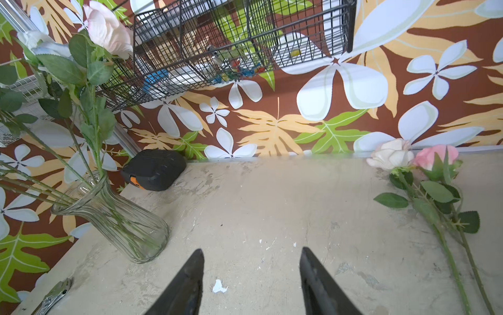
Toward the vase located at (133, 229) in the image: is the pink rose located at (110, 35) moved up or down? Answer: down
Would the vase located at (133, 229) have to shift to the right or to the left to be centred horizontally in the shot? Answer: right
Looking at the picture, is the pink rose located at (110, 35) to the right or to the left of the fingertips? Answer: left
